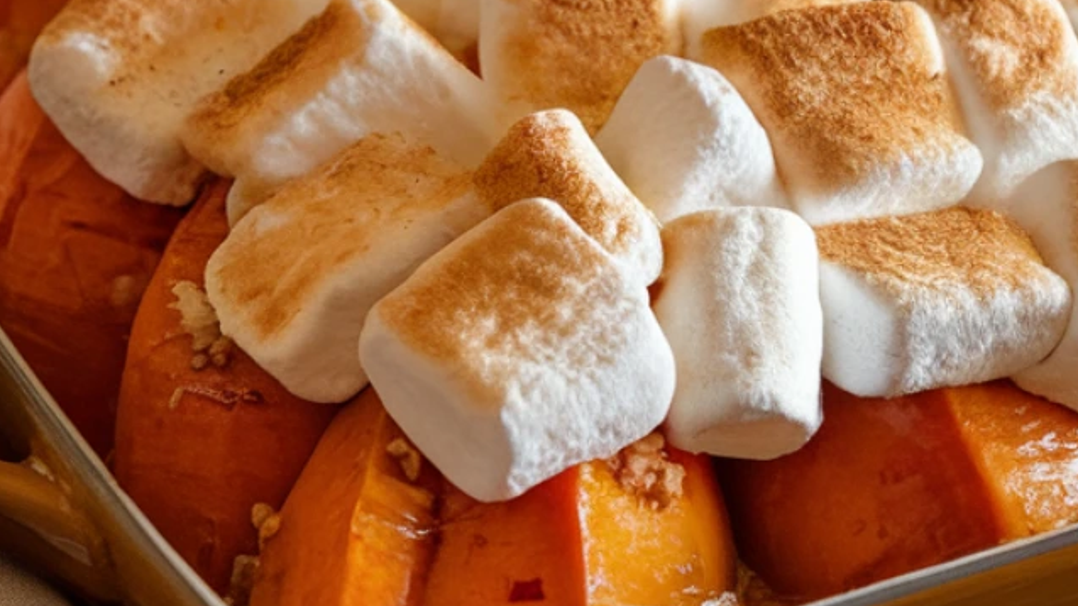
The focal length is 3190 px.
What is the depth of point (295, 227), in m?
0.428
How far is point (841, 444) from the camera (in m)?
0.425
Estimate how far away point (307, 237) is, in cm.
42.6
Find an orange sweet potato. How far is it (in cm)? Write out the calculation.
Pixel: (488, 562)
Edge pixels: (261, 562), (735, 562)
Size in the image = 735 - 261 = 474 px
Real size ~ 6.1 cm
Distance = focal length * real size / size in the image = 3190 * 6.1 / 474 = 41.1 cm
